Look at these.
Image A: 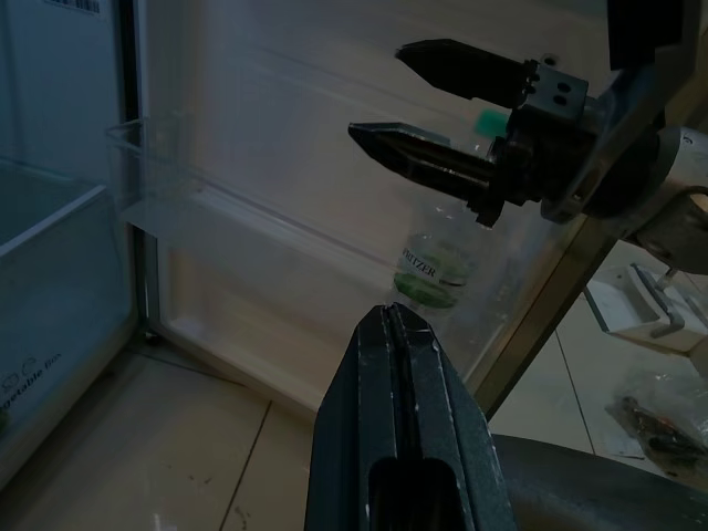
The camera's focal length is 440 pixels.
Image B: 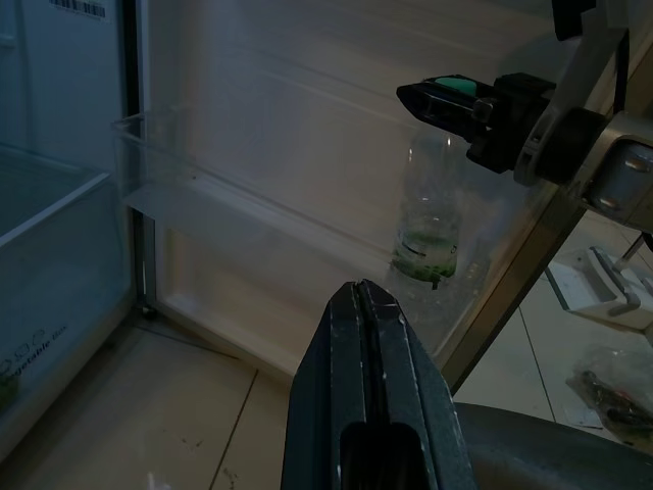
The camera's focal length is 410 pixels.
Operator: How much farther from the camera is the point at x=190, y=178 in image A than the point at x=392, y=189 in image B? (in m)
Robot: 0.093 m.
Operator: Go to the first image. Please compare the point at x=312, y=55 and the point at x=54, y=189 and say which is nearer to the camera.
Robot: The point at x=312, y=55.
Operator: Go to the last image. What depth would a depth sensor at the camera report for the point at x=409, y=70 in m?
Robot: 0.386 m.
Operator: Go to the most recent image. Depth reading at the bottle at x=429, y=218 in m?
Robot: 0.398 m.
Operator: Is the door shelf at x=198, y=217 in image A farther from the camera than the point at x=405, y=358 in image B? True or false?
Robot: True.
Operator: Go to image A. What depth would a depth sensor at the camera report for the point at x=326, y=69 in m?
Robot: 0.419 m.
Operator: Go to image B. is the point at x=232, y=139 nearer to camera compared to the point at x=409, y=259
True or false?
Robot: False.
